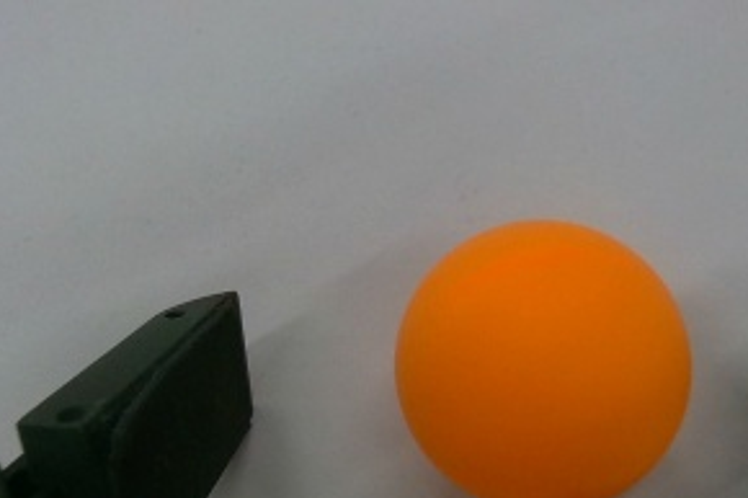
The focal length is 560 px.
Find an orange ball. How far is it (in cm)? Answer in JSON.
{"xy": [542, 359], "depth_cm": 6.6}
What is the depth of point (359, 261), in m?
0.109
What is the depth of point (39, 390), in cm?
10.1
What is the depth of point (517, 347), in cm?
6.7
